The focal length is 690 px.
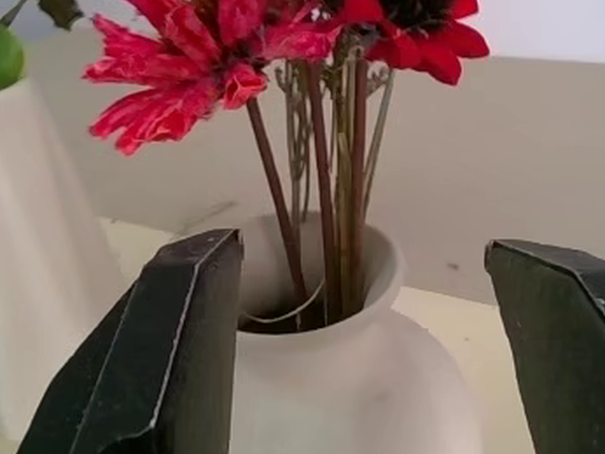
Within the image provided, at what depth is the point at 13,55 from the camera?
0.810 feet

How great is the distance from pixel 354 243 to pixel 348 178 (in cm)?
1.5

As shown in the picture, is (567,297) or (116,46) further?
(116,46)

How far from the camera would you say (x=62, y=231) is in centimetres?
26.0

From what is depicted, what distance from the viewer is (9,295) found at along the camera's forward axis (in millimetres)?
260

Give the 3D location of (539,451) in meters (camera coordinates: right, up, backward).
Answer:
(0.030, -0.029, -0.090)

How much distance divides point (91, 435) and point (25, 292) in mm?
216

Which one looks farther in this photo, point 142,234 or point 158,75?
point 142,234

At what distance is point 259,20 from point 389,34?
0.026 meters

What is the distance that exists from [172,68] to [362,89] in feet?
0.138

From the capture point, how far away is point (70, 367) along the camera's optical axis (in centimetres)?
6.9

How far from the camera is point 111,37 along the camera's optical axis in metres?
0.166

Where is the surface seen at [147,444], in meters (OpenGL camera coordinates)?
(-0.013, -0.019, -0.061)

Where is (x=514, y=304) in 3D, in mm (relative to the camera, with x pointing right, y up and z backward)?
(30, -11, -99)

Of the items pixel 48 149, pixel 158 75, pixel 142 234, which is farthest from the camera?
pixel 142 234

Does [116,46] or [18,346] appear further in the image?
[18,346]

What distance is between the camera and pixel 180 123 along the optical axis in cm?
14.9

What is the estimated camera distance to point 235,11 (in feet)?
0.444

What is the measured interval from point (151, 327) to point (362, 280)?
96mm

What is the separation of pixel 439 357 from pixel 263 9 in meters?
0.087

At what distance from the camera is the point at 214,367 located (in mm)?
80

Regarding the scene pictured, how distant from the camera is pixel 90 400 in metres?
0.065

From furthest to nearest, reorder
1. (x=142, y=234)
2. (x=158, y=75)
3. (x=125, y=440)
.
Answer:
(x=142, y=234) > (x=158, y=75) > (x=125, y=440)
